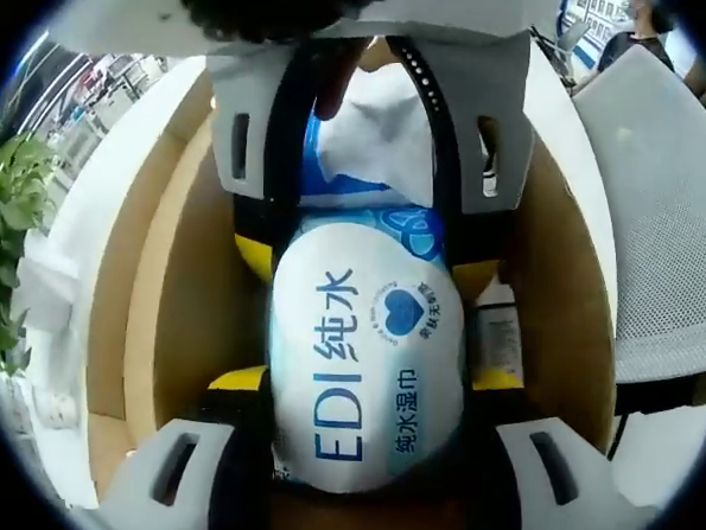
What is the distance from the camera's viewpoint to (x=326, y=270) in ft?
0.329

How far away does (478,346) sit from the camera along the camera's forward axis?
0.108 metres

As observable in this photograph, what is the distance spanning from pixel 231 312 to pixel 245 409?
2.03 inches

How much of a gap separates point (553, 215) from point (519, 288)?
0.047m

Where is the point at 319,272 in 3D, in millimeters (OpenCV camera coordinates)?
(-13, 3, 100)

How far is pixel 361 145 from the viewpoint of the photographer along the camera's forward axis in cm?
11.7

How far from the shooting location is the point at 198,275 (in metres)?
0.088

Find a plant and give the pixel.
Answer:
(6,248)

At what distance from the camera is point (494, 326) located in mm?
110

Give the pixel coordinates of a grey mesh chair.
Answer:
[672,236]

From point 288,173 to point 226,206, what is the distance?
0.040 meters

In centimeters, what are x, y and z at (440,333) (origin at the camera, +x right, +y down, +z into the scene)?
(3.3, 2.6, 8.9)

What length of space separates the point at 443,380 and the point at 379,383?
24 millimetres

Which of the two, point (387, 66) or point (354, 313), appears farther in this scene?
point (387, 66)

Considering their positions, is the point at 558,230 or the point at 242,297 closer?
the point at 558,230

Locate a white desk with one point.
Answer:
(100, 224)

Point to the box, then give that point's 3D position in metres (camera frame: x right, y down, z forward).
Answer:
(184, 307), at (-0.063, 0.016, 0.078)

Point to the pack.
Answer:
[368,366]

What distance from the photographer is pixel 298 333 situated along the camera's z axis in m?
0.093

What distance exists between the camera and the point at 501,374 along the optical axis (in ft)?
0.283

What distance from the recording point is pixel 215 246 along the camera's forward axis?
0.100 meters

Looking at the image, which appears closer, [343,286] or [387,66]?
[343,286]
